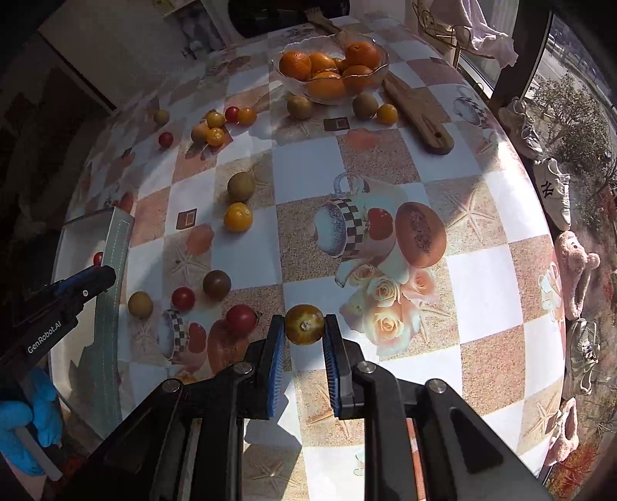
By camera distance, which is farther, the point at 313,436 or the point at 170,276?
the point at 170,276

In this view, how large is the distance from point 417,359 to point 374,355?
3.2 centimetres

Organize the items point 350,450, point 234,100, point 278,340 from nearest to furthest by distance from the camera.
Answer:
point 278,340
point 350,450
point 234,100

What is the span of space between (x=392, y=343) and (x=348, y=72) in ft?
0.842

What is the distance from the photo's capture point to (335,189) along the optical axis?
193 mm

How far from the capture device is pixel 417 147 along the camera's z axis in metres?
0.190

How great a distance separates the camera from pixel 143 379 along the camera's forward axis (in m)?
0.176

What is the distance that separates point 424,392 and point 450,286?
117mm

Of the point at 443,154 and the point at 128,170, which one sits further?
the point at 128,170

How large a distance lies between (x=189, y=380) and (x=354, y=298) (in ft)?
0.527

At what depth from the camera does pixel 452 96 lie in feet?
0.631

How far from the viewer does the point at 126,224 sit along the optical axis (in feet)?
0.731

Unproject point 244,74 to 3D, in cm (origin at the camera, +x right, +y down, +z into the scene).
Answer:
(-9.6, -27.3, 28.2)

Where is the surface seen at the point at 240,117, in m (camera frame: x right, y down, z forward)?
(-0.074, -0.149, 0.227)

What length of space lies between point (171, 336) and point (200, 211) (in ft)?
0.405

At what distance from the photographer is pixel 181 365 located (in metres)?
0.174

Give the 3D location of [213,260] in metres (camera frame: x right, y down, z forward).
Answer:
(-0.082, 0.008, 0.196)

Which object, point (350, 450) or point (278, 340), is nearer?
point (278, 340)

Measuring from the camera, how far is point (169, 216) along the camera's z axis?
0.732 ft

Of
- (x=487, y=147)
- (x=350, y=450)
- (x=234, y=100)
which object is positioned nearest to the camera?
(x=350, y=450)

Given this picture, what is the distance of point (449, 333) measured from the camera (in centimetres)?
14.3

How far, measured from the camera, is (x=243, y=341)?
170 millimetres

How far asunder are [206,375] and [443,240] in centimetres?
22.2
